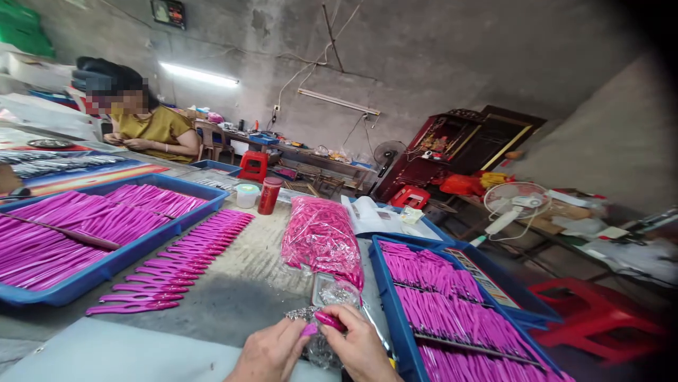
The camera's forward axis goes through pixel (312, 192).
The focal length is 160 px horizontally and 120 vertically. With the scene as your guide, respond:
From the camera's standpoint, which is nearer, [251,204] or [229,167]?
[251,204]

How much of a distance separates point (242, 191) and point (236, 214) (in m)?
0.12

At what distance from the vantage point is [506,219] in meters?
1.46

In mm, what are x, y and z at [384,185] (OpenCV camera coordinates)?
(1297, -171, 2958)

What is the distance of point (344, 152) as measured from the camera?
8.675ft

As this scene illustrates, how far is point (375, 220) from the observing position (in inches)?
26.61

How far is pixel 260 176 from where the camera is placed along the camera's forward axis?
7.981ft

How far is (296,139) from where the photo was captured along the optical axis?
2845mm

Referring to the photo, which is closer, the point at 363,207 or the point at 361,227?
the point at 361,227

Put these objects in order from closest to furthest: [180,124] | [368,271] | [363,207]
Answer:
[368,271] → [363,207] → [180,124]

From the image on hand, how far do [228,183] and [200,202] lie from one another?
33.6cm

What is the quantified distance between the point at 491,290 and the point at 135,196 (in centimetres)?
135.3

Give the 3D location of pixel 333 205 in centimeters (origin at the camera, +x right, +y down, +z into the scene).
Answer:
(8.1, 6.2, 63.4)

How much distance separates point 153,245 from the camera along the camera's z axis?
1.268 ft

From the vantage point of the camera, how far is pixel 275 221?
618 millimetres

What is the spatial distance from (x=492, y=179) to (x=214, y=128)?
3732 mm

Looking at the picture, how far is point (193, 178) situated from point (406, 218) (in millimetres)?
1103

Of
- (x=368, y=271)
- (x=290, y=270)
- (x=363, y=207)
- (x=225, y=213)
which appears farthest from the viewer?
(x=363, y=207)

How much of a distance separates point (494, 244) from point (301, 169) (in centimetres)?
308.6

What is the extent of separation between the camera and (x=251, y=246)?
48.2cm

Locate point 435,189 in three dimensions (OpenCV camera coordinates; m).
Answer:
(2.360, -0.080, 3.143)

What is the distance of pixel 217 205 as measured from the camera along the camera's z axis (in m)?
0.57
